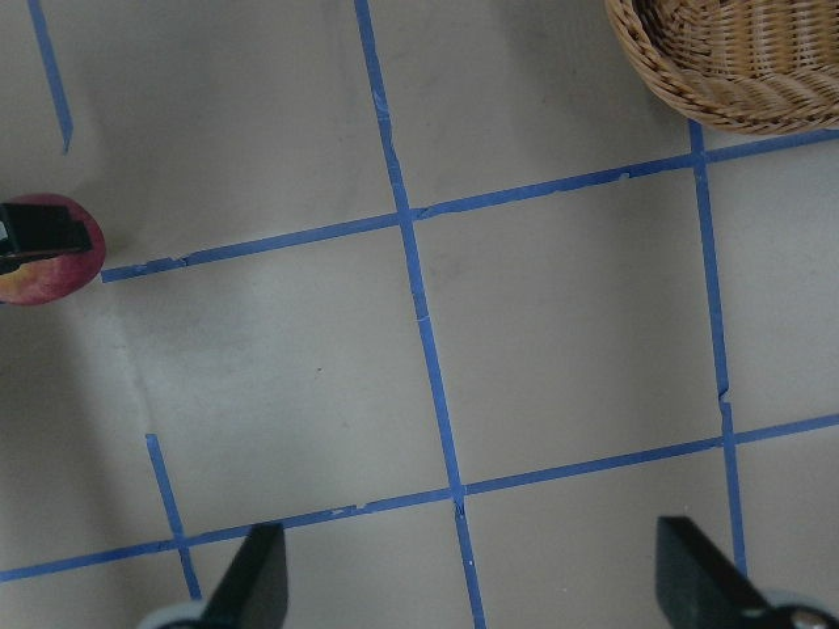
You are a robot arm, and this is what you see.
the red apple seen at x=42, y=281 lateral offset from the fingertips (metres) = 0.274 left
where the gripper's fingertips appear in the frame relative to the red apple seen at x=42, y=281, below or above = below
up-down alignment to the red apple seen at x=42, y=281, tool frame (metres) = 0.052 up
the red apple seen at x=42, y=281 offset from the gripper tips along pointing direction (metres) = 0.265
